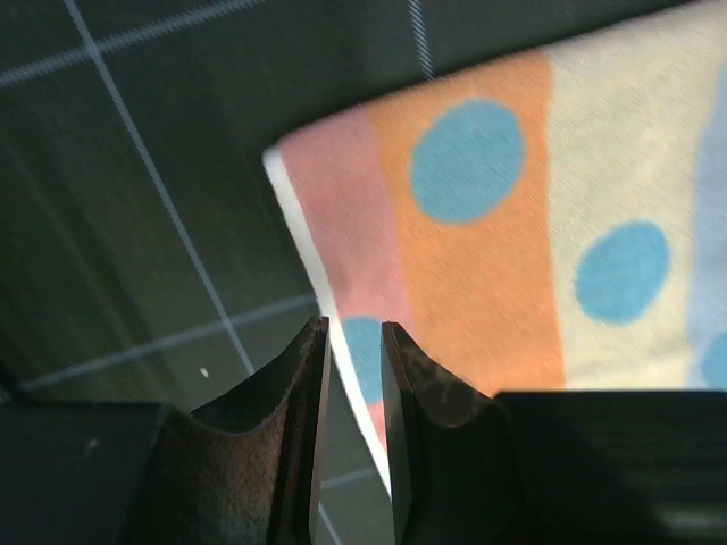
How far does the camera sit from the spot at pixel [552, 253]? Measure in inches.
~7.1 inches.
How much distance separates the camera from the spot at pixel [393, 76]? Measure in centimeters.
~15.5 centimeters.
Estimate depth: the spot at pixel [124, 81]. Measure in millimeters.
~147 millimeters.
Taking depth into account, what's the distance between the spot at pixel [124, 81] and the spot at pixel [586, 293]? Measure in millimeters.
~195 millimeters.
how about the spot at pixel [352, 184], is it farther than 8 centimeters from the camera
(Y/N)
Y.
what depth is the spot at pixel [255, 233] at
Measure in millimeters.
~174 millimeters.
